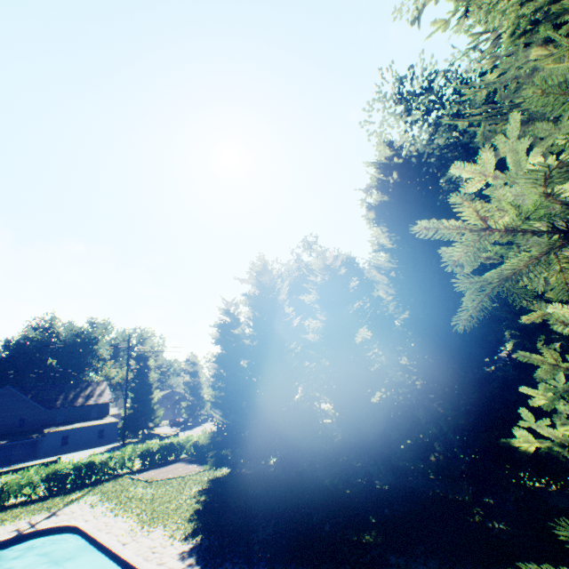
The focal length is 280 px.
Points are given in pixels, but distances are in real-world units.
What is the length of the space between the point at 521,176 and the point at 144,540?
16.1m

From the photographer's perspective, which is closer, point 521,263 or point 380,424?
point 521,263

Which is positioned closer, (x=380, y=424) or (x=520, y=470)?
(x=520, y=470)

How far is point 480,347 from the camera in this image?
10266mm

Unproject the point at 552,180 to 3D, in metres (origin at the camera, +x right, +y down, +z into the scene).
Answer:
(2.40, -0.93, 2.55)

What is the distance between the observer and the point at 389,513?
10609 millimetres

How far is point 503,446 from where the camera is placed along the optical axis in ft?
32.8

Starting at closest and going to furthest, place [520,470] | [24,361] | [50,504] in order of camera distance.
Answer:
[520,470]
[50,504]
[24,361]

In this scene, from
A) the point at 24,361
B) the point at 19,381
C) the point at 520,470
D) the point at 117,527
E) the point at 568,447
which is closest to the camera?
the point at 568,447

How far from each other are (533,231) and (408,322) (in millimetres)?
9230

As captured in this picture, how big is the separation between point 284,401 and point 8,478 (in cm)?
1923

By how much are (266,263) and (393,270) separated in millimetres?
9687

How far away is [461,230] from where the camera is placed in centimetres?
320

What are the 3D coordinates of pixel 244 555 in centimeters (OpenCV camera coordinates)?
(-131, 878, 923)

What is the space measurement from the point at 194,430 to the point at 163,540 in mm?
44315

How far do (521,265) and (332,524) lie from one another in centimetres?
1189

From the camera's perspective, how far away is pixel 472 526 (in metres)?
9.12

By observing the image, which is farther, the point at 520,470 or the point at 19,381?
the point at 19,381

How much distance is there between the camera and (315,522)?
10734 millimetres

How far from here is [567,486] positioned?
1044 centimetres

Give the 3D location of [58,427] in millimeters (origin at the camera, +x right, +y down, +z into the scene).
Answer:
(-36709, 23150, 46156)

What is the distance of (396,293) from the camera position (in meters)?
12.7

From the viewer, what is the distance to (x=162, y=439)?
41.3m
